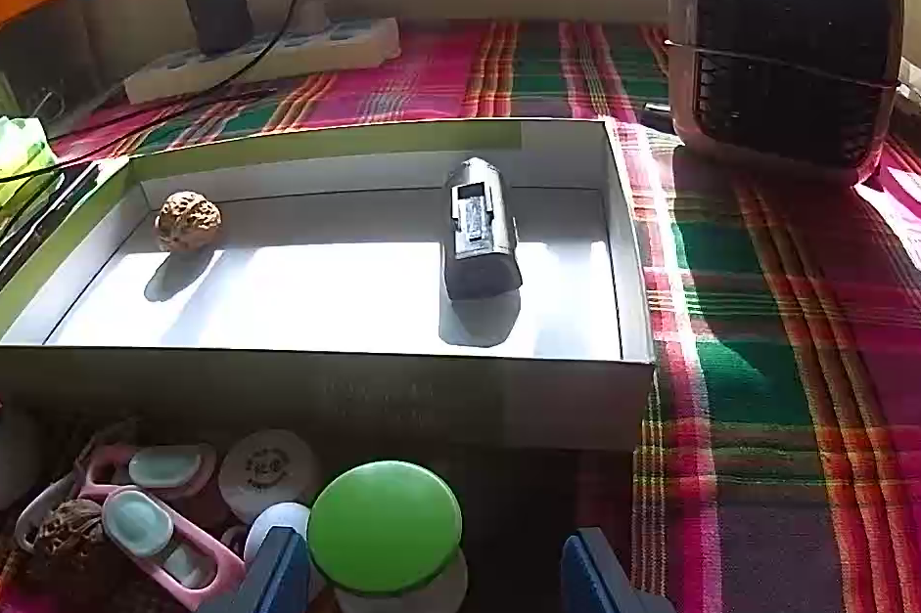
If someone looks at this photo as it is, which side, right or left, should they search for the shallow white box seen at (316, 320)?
left
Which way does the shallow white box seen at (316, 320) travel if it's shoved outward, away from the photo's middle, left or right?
left
